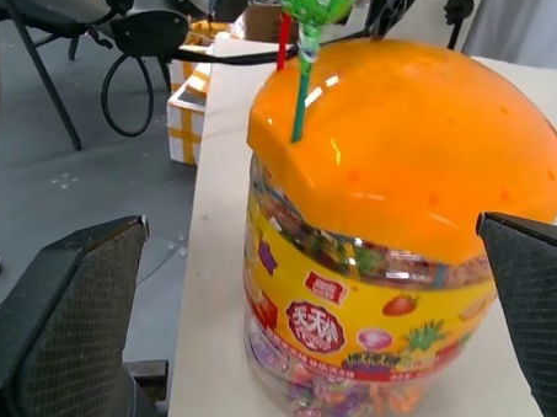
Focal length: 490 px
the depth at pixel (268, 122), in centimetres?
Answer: 20.8 centimetres.
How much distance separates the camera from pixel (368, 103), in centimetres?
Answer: 19.9 centimetres.
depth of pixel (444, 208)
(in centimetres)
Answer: 17.8 centimetres.
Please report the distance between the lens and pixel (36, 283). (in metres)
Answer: 0.070 metres.
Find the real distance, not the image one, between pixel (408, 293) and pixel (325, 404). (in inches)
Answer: 4.6 inches.
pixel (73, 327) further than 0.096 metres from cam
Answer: Nope.
